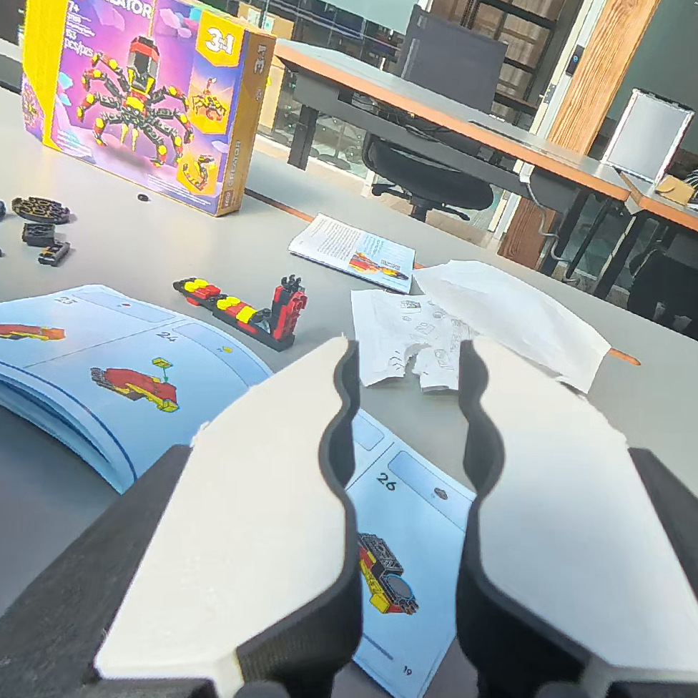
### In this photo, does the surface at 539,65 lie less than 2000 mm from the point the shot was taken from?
no

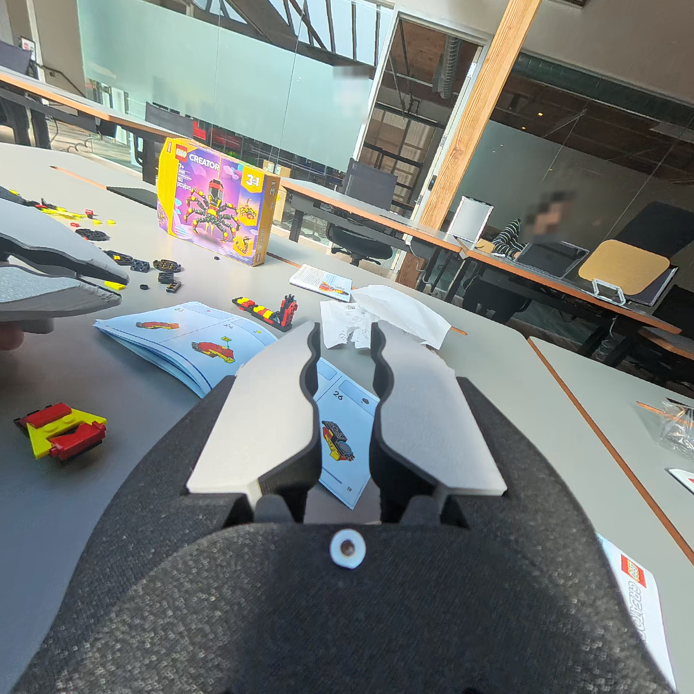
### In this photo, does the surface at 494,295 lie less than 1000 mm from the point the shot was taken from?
no

